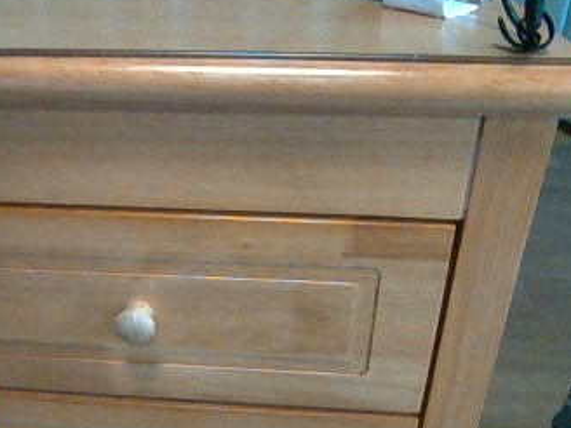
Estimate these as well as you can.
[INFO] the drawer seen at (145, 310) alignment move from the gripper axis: left 4.7 centimetres, then down 17.8 centimetres
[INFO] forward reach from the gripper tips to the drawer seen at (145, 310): 27.5 centimetres
